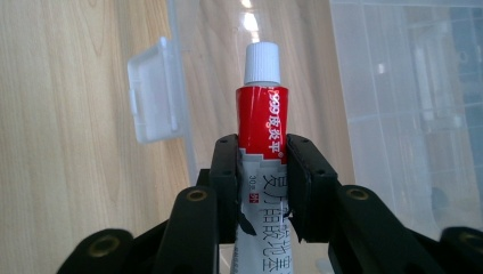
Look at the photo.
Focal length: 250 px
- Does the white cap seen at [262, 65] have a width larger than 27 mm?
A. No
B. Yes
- A.
